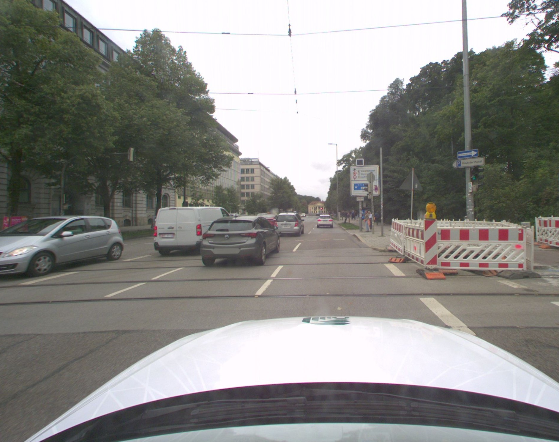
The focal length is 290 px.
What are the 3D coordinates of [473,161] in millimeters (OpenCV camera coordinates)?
(16665, -4986, 22282)

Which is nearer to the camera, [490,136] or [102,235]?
[102,235]

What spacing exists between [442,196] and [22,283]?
26.4 meters

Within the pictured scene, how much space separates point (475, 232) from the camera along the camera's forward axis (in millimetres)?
5830

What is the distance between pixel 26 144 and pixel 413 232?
18.5 meters

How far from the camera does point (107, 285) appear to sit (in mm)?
6803

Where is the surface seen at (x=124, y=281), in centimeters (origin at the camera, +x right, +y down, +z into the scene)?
(-338, 131, 715)

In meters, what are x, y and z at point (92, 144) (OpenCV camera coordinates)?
(-10.79, -4.51, 18.73)

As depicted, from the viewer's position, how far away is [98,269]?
29.6 feet

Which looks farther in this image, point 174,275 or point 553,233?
point 553,233

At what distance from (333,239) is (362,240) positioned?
1754mm

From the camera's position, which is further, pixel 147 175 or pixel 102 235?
pixel 147 175

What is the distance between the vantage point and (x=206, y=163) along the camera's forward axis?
30272 millimetres

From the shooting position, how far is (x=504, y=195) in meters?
14.1

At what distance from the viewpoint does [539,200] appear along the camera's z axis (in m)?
12.1

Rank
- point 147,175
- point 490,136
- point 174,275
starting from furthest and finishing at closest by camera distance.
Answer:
point 147,175 → point 490,136 → point 174,275

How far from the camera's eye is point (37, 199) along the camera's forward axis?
1136 inches

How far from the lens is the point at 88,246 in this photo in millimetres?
9978

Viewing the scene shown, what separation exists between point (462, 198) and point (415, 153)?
8.43 meters

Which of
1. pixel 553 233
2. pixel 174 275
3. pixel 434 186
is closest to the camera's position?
pixel 174 275

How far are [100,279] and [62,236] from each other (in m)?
2.83

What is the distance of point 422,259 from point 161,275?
629 cm

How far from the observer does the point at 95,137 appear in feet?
56.0
